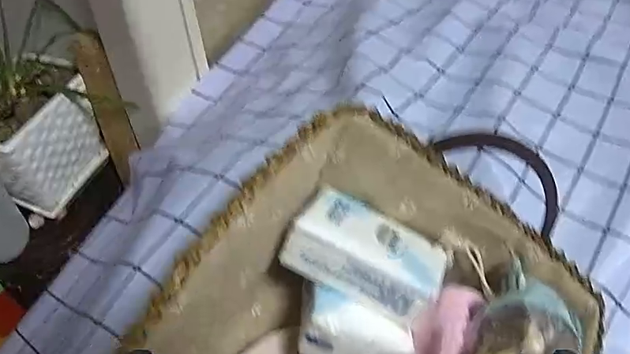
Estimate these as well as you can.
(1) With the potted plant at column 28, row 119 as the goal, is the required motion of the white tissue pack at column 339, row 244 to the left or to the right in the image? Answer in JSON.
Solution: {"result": "left"}
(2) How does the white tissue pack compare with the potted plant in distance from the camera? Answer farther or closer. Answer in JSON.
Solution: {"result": "closer"}
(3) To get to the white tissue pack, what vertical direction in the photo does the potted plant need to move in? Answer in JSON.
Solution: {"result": "down"}
